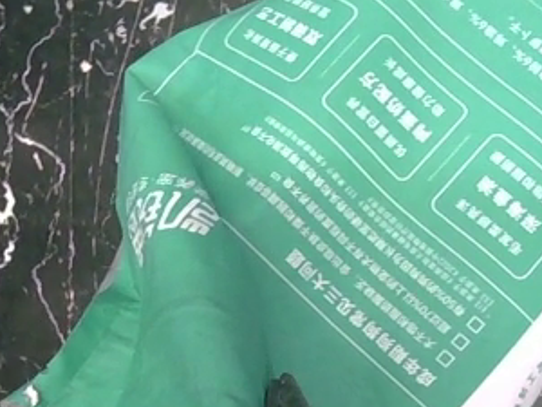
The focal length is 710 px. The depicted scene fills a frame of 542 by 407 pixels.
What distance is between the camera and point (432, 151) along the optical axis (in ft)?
0.59

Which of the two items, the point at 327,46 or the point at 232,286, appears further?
the point at 327,46

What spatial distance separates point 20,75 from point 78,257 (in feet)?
0.38

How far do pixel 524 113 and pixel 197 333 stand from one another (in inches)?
4.17

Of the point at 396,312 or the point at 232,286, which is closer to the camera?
the point at 232,286

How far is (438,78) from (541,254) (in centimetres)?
5.2

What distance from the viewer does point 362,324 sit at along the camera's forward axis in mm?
166

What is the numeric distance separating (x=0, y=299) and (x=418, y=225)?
357 millimetres

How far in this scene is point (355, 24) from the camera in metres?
0.19

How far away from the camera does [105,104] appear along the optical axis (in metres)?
0.44

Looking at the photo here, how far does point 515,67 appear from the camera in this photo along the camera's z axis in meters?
0.19

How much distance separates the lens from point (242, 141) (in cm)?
17.9

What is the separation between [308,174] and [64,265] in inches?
12.15

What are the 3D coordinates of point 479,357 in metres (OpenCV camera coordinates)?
(0.051, 0.037, 0.168)

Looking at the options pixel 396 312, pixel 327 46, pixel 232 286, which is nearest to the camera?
pixel 232 286

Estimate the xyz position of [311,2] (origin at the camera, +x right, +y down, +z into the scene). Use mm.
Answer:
(11, -53, 197)

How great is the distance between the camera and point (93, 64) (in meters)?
0.44

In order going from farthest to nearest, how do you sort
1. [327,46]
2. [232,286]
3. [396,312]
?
[327,46], [396,312], [232,286]

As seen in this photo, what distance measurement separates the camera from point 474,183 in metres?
0.18

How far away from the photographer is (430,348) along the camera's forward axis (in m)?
0.17

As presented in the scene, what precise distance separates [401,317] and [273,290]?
0.104 feet

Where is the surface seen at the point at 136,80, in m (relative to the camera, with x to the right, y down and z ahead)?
(-0.035, -0.032, 0.192)
